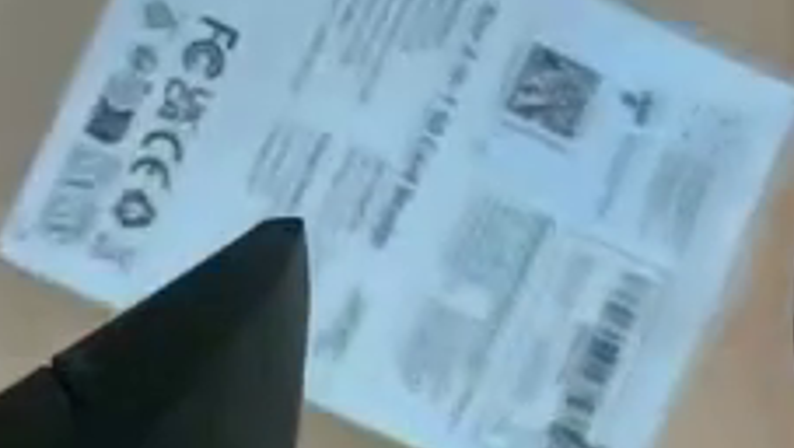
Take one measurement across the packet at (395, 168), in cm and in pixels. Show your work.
True span ≈ 11.2 cm
Opposite edges: (99, 25), (710, 320)
Apparent span = √((710 − 99)² + (320 − 25)²) = 678 px
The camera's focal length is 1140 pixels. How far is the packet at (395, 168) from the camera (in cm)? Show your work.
Distance from the camera = focal length × true span ÷ apparent span = 1140 × 11.2 ÷ 678 = 18.8 cm
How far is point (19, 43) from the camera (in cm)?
19.9
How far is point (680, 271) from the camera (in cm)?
18.8
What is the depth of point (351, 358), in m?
0.180
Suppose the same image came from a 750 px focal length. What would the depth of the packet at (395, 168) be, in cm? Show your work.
Distance from the camera = focal length × true span ÷ apparent span = 750 × 11.2 ÷ 678 = 12.4 cm
